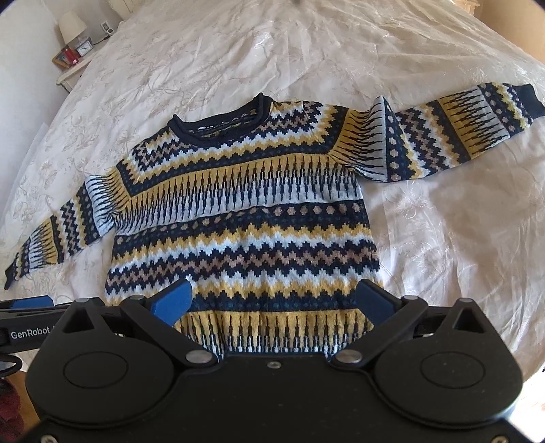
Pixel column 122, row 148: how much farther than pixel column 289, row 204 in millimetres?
110

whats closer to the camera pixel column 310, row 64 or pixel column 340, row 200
pixel column 340, row 200

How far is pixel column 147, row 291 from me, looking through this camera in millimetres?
297

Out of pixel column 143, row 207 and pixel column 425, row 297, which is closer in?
pixel column 425, row 297

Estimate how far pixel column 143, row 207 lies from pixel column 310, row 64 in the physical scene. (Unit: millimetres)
414

